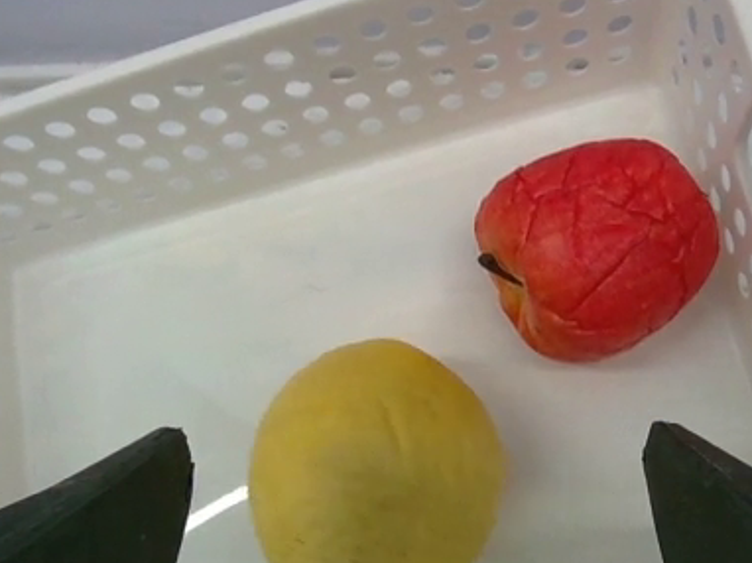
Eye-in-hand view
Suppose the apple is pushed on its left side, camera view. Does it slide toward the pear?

no

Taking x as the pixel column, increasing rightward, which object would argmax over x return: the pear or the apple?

the apple

